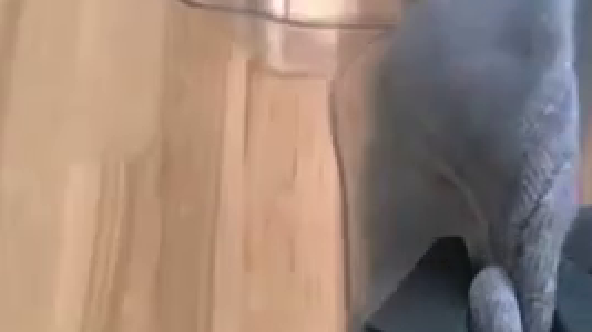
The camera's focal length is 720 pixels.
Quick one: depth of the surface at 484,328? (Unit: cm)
8.0 cm
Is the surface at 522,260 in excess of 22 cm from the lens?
No
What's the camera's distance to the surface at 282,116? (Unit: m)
0.375 m
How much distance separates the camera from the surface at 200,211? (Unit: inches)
14.7 in
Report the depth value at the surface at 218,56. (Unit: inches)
15.2 in
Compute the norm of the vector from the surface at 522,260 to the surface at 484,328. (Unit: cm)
1.4 cm
